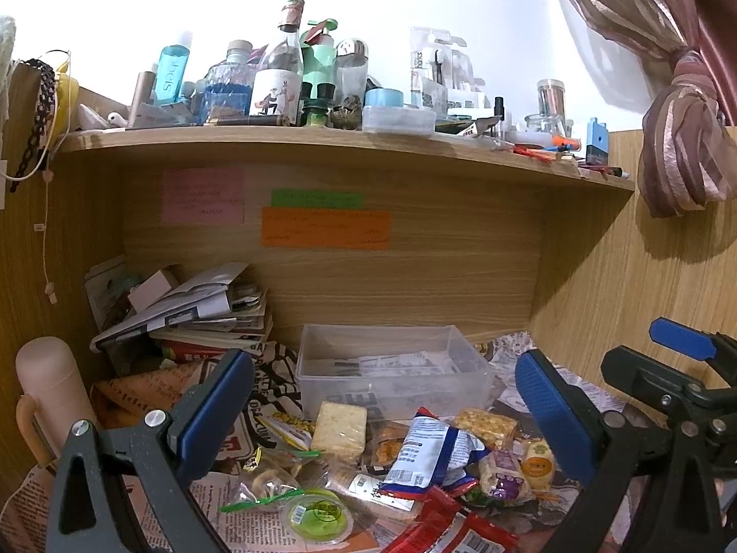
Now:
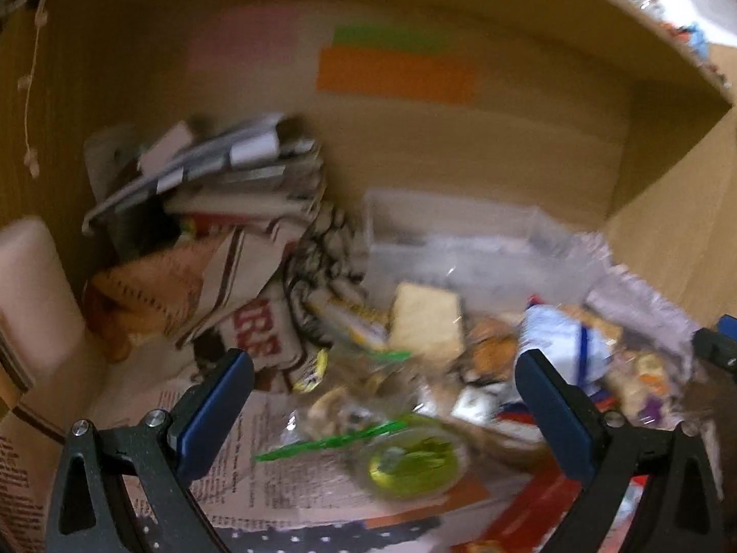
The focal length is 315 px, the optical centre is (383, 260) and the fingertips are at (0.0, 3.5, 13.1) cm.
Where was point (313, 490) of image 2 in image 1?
[256, 533]
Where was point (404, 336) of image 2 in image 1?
[321, 440]
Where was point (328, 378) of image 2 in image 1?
[264, 464]
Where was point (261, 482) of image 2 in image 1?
[223, 527]
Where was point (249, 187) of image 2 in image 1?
[213, 328]
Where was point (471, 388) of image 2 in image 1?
[362, 474]
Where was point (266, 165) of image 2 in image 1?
[223, 317]
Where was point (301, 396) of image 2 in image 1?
[248, 474]
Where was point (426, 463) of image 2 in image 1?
[321, 517]
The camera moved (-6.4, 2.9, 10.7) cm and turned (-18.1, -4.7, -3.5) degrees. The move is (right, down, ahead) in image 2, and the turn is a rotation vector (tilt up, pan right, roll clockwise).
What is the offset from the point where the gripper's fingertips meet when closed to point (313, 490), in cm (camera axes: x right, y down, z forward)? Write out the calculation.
Same point in image 1: (256, 533)
Lens distortion: too large to triangulate
Depth by eye ≈ 14.2 cm
Right of the camera ≈ -4.0 cm
Down from the camera ≈ 13.2 cm
From the fingertips = (right, down, depth) - fingertips = (-4.0, 13.2, 14.2) - (0.0, 3.5, 13.1) = (-4.0, 9.7, 1.1) cm
Between the fingers? no
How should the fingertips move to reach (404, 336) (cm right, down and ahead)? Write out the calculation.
Same point in image 1: (321, 440)
Lens distortion: too large to triangulate
Depth by eye ≈ 22.8 cm
Right of the camera = (x - centre x) * depth / focal length = (404 - 383) * 22.8 / 315 = 1.5 cm
Down from the camera = (y - centre y) * depth / focal length = (336 - 260) * 22.8 / 315 = 5.5 cm
From the fingertips = (right, down, depth) - fingertips = (1.5, 5.5, 22.8) - (0.0, 3.5, 13.1) = (1.5, 2.0, 9.7) cm
Between the fingers? no
